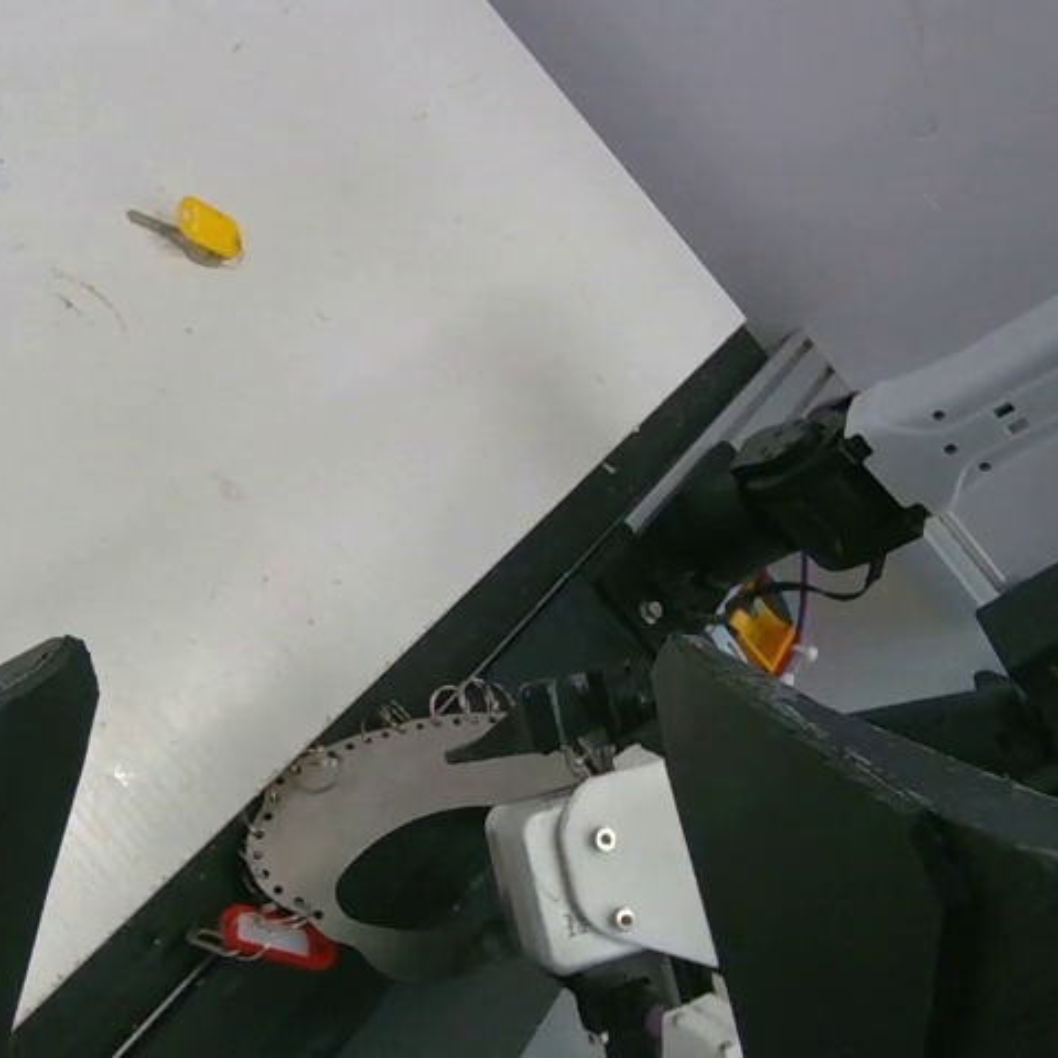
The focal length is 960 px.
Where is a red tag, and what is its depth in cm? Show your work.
Pixel: (270, 937)
Endpoints: (221, 923), (334, 954)
Apparent span = sqrt((334 - 221)**2 + (954 - 923)**2) = 117 px
True span ~ 4.8 cm
Depth = focal length * true span / apparent span = 960 * 4.8 / 117 = 39.4 cm
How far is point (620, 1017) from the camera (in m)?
0.232
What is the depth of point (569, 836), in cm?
23.4
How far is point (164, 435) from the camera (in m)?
0.454
